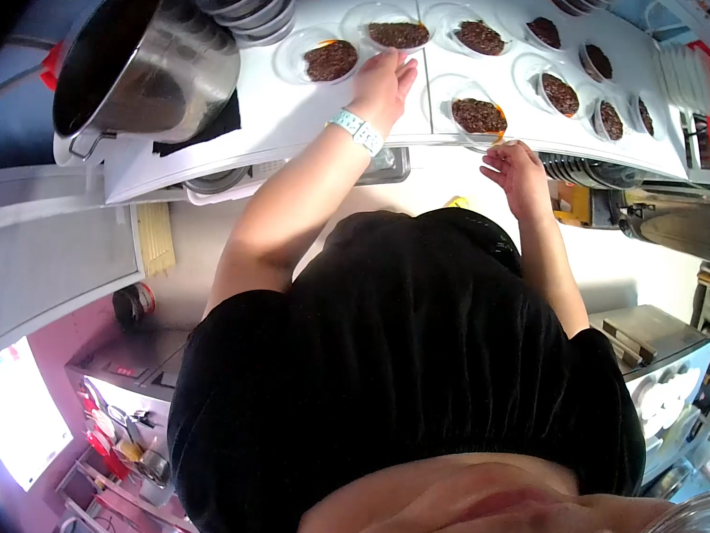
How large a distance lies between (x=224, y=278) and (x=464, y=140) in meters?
0.368

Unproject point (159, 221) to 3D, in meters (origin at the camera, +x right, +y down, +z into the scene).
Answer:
(-1.076, -0.249, 1.313)

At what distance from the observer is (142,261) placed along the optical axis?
3.931 feet

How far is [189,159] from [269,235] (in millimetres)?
292

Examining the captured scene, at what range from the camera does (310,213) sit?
31.1 cm

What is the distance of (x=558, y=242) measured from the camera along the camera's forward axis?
31.3 cm

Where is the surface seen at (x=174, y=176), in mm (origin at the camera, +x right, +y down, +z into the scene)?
(-343, -169, 449)

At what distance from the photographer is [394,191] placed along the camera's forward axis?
1.416 m

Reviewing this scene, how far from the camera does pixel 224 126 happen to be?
1.345ft

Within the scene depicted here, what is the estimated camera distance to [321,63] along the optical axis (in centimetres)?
36.5

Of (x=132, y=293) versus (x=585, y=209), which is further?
(x=132, y=293)

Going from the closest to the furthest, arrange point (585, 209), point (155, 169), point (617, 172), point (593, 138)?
point (593, 138)
point (155, 169)
point (617, 172)
point (585, 209)

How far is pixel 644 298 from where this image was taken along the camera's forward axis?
1231 millimetres

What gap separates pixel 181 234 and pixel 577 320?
1.791 m

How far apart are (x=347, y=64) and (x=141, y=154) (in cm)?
43.0

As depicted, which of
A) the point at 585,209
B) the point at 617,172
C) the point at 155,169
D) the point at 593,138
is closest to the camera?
the point at 593,138

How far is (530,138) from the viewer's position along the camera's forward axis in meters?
0.365

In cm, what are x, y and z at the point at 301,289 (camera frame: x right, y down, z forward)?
(-6.7, 2.9, 35.9)

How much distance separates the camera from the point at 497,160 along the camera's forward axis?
0.369 metres

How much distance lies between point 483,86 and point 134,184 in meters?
0.671

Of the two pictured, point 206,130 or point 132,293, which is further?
point 132,293

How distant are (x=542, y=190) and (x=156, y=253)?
1636 millimetres
